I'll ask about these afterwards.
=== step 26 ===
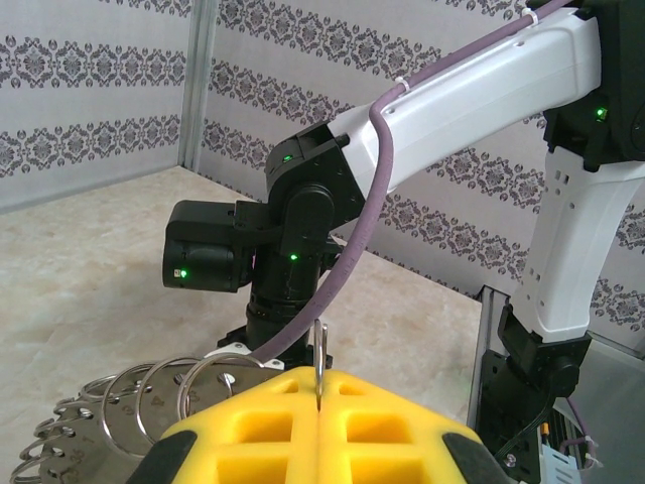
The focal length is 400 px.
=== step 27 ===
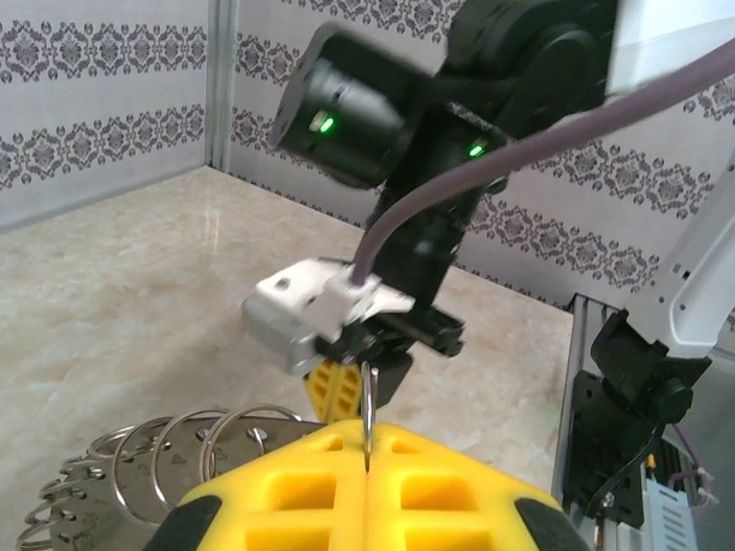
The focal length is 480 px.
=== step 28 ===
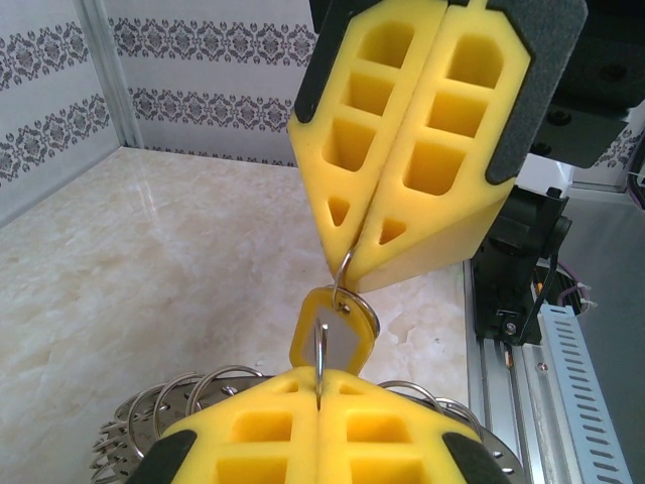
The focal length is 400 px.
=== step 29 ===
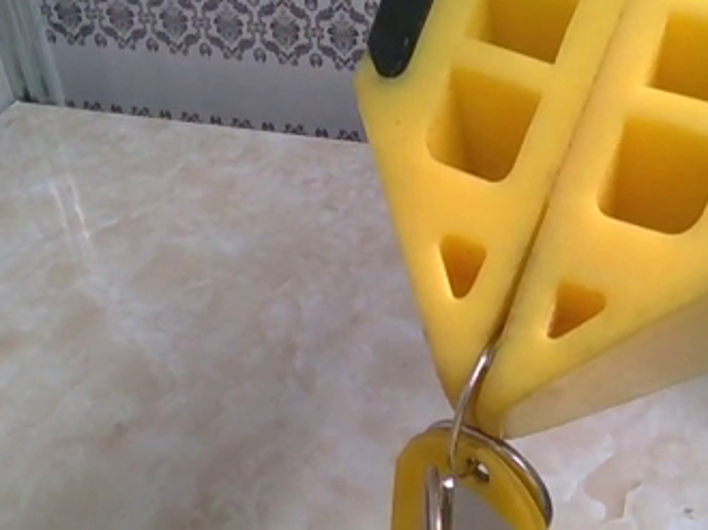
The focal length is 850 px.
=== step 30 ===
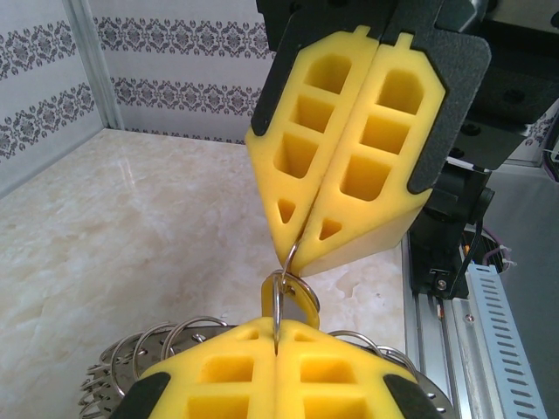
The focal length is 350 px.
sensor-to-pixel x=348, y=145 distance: 8.8 centimeters
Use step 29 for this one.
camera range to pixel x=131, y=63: 92.0 centimeters
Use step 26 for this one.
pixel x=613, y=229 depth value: 34.8 centimeters
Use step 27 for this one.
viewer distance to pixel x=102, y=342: 47.9 centimeters
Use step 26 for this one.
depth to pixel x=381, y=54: 71.2 centimeters
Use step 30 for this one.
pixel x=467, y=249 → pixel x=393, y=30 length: 50.6 centimeters
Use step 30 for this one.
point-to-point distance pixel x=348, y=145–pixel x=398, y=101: 2.0 centimeters
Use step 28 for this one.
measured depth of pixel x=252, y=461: 6.0 centimeters
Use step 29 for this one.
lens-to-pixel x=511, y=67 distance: 8.7 centimeters
